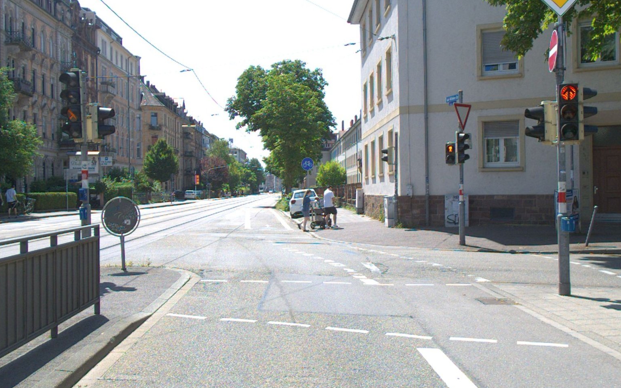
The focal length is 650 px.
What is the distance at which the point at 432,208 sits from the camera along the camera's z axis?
23.1 meters

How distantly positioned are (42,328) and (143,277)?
520 centimetres

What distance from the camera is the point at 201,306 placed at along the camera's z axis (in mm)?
8631

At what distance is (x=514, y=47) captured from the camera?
16280mm

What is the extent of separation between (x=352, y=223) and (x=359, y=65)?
11242mm

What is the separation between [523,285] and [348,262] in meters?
4.01

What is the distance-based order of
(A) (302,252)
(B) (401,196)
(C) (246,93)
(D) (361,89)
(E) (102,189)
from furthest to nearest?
1. (C) (246,93)
2. (E) (102,189)
3. (D) (361,89)
4. (B) (401,196)
5. (A) (302,252)

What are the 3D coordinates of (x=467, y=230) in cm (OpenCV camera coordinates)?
(505, 112, 2113)

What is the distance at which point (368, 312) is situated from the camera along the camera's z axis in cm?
850

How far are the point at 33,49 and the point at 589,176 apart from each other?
1922 inches

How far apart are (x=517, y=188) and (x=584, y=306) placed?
13.8 m

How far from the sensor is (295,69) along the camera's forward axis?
208ft

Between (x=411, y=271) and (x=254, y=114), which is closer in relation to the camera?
(x=411, y=271)

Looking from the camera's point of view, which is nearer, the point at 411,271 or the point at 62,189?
the point at 411,271

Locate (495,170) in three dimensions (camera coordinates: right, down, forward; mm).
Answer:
(6275, -780, 22374)

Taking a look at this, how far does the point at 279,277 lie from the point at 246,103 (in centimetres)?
4943

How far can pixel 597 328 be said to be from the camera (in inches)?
298

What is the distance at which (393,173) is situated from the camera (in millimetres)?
24780

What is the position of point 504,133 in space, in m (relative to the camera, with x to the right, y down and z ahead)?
(6.61, -1.97, 22.42)

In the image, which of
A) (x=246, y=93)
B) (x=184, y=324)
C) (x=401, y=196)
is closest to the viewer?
(x=184, y=324)

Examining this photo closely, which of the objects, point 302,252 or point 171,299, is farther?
point 302,252

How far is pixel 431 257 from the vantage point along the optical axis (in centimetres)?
1502

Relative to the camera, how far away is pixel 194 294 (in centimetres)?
974
